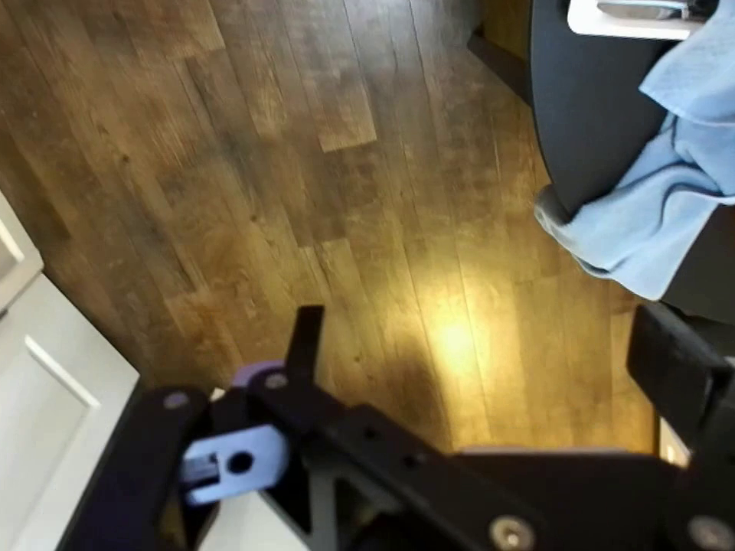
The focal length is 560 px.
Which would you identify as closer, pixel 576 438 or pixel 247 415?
pixel 247 415

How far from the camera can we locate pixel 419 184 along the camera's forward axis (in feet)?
5.57

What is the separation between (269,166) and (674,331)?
159.5 centimetres

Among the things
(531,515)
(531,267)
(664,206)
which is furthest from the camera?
(531,267)

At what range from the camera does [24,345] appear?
1.65m

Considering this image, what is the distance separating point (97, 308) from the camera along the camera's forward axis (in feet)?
6.21

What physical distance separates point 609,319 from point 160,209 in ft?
5.10

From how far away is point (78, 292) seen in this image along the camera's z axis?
1.86m

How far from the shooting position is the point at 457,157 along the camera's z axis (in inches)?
65.15

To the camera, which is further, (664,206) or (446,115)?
(446,115)

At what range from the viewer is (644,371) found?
0.15 meters

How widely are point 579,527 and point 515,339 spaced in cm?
201.0

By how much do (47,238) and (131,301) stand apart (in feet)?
1.04

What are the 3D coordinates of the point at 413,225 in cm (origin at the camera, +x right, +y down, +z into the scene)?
(14.4, -15.8, 176.8)

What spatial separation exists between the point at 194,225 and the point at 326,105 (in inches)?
22.00

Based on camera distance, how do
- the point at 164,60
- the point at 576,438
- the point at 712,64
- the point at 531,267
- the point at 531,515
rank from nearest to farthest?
1. the point at 531,515
2. the point at 712,64
3. the point at 164,60
4. the point at 531,267
5. the point at 576,438

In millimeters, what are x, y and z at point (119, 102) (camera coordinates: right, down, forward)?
(-675, -470, 1543)

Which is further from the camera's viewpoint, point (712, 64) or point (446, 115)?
point (446, 115)

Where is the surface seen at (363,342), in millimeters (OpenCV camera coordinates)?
(-15, 240, 2011)

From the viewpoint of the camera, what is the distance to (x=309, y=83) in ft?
5.02

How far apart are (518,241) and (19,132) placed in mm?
1499

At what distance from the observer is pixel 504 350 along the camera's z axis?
204.0 cm

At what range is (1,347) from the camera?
156.6 centimetres
